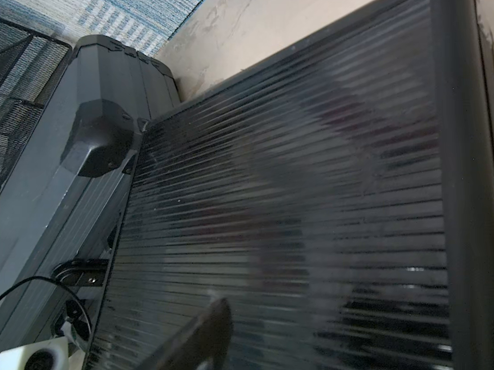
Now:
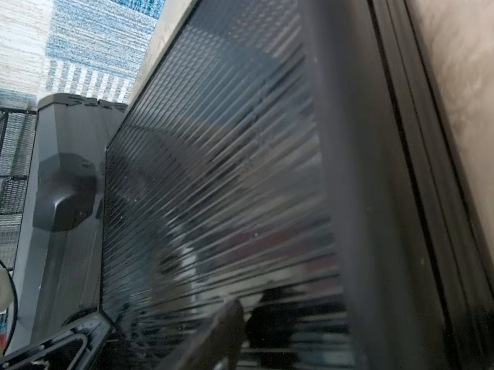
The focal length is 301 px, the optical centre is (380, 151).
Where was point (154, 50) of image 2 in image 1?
[202, 18]
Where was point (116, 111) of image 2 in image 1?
[152, 67]
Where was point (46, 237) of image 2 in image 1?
[71, 179]
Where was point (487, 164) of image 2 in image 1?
out of view
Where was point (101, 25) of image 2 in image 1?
out of view
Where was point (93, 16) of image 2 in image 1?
out of view
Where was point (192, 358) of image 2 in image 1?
on the gripper
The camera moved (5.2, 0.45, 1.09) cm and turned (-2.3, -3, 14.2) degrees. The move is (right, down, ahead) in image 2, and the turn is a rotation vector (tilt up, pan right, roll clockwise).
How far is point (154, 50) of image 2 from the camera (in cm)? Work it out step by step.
Match in image 1: (202, 18)
Lens distortion: small, but non-square pixels can throw off triangulation
Estimated depth ≈ 43.6 cm
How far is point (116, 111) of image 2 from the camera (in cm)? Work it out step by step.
Match in image 1: (152, 67)
Lens distortion: small, but non-square pixels can throw off triangulation
Estimated depth ≈ 39.8 cm
